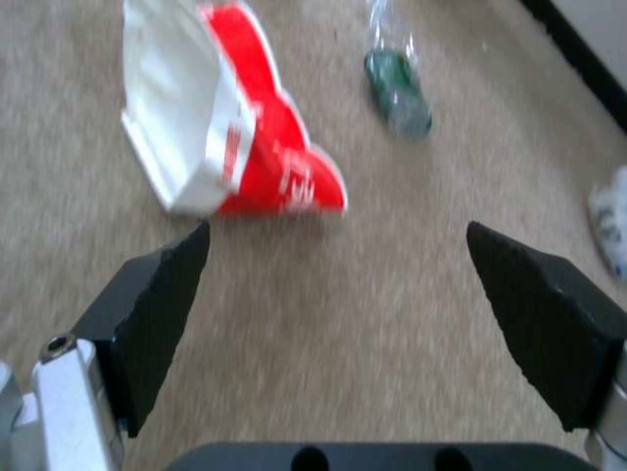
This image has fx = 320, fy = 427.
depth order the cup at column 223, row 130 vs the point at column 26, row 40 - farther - the point at column 26, row 40
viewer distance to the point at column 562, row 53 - 32.2 in
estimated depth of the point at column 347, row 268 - 9.0 in
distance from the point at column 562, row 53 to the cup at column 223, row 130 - 40.1 in
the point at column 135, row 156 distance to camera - 7.6 in
